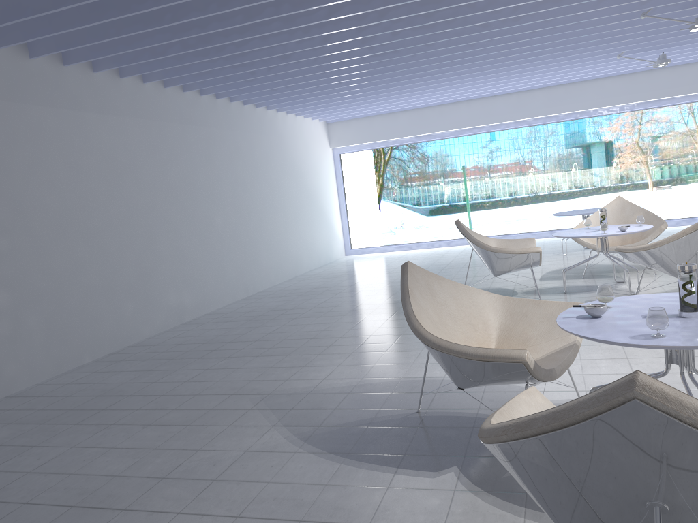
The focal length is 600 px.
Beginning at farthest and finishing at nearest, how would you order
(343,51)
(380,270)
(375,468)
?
1. (380,270)
2. (343,51)
3. (375,468)

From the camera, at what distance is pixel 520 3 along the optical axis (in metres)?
4.83

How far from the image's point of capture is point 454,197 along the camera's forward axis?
480 inches

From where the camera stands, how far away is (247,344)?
195 inches

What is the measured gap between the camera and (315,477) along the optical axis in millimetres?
2432

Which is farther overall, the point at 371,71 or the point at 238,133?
the point at 238,133

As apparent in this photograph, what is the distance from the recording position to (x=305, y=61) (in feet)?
20.3

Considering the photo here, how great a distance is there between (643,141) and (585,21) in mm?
5885

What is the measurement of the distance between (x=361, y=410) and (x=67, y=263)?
3032mm

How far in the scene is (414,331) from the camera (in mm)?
2501

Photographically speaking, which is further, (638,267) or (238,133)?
(238,133)

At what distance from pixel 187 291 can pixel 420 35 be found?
11.4 ft

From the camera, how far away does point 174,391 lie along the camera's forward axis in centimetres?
388

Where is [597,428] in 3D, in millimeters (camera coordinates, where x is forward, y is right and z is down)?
(1051, 432, 291)

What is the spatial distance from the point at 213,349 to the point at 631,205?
14.7ft

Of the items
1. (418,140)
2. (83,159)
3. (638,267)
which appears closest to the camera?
(83,159)

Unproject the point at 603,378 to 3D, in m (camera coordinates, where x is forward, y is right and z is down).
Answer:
(3.16, 1.33, 0.61)

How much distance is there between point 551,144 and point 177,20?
885 centimetres

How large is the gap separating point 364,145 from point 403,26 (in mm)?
5817

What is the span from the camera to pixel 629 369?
128 inches

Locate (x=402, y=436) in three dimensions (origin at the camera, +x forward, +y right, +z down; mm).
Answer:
(2730, 242, 790)

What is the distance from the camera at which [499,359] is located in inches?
87.6

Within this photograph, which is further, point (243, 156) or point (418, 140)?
point (418, 140)
